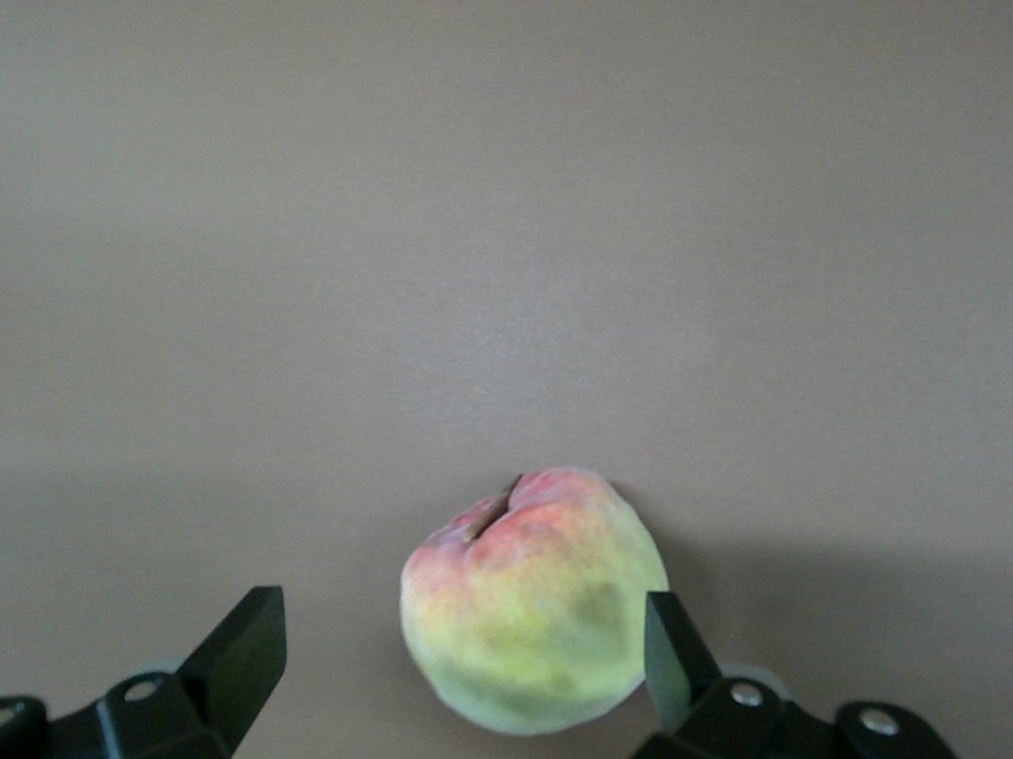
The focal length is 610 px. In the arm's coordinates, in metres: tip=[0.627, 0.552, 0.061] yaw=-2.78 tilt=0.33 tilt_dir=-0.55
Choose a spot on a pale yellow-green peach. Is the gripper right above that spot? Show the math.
Pale yellow-green peach: at (532, 600)
Going straight down, the gripper lands at: (470, 604)
Error right in the picture: about 0.017 m
Error up in the picture: about 0.002 m
Picture right, in the arm's axes = (cos(yaw), sin(yaw)) = (cos(-2.78), sin(-2.78)) = (-0.935, -0.354)
Picture up, in the arm's axes = (-sin(yaw), cos(yaw)) = (0.354, -0.935)
Move = error right * picture right + error up * picture up = 0.017 * (-0.935, -0.354) + 0.002 * (0.354, -0.935) = (-0.015, -0.008) m
Target = tip + move = (0.627, 0.552) + (-0.015, -0.008) = (0.612, 0.544) m
Length of the move = sqrt((-0.015)^2 + (-0.008)^2) = 0.017 m
Lined up (within 0.02 m)? 0.017 < 0.02, so yes
